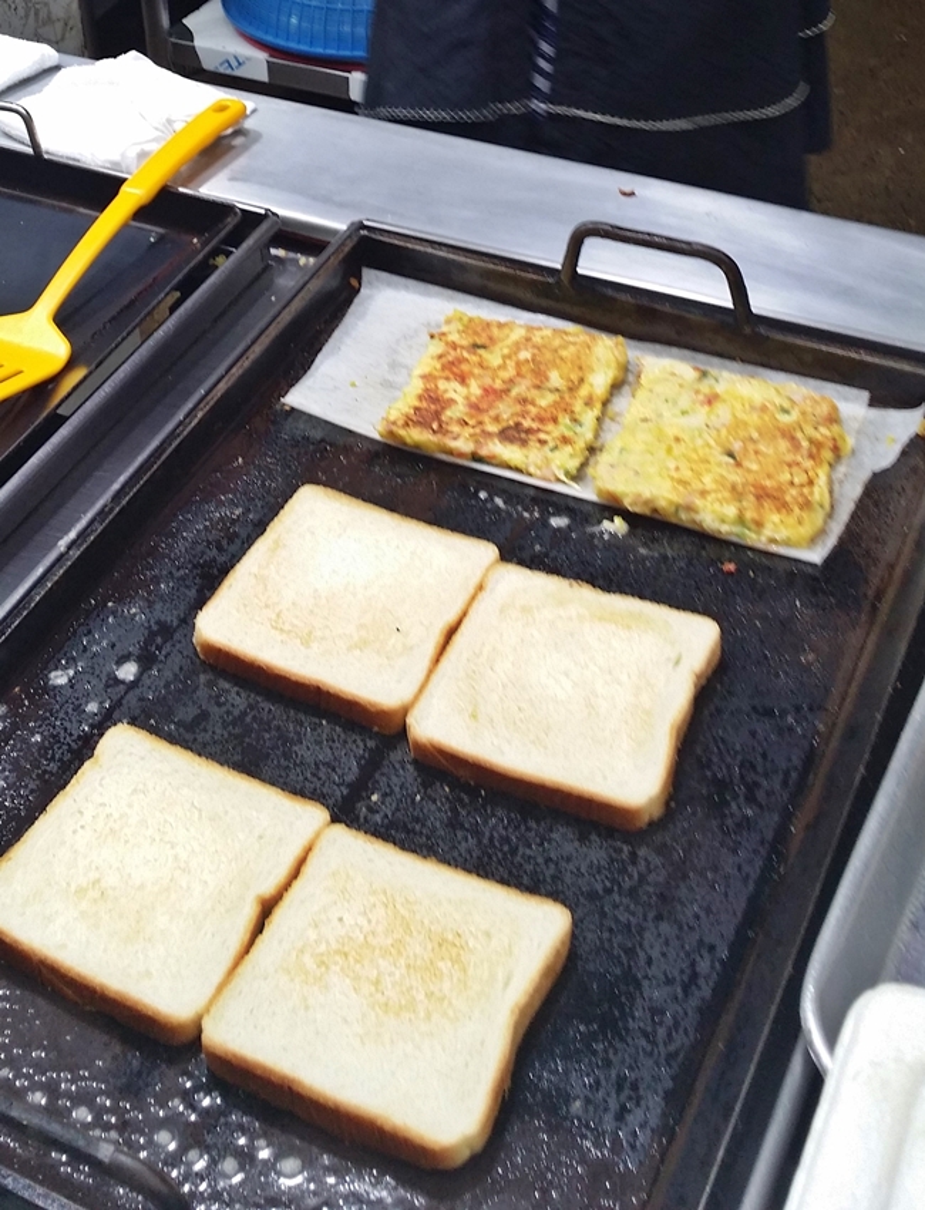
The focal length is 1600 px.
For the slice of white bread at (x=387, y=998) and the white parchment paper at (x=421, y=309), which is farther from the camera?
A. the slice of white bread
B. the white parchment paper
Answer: B
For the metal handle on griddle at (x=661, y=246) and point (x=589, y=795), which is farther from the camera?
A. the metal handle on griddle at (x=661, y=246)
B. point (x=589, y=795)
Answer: A
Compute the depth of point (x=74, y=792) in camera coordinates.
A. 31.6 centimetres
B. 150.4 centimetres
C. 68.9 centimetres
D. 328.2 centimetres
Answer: C
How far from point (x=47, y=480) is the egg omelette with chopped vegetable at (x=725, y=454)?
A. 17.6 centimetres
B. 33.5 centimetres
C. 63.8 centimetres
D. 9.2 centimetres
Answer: B
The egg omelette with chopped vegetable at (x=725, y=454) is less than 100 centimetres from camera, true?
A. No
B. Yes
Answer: B
